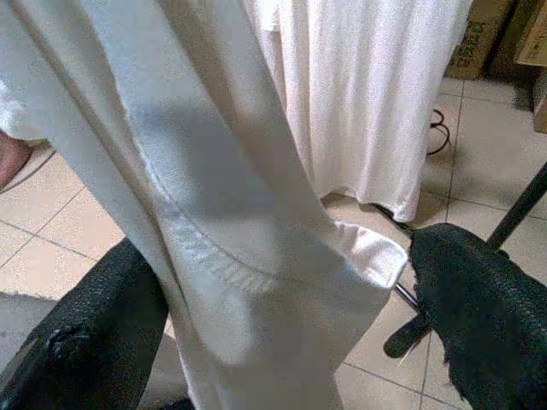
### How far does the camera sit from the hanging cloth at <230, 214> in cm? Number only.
7.8

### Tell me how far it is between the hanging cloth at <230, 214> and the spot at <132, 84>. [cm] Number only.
3.3

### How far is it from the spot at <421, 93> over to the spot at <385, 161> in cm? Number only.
17.9

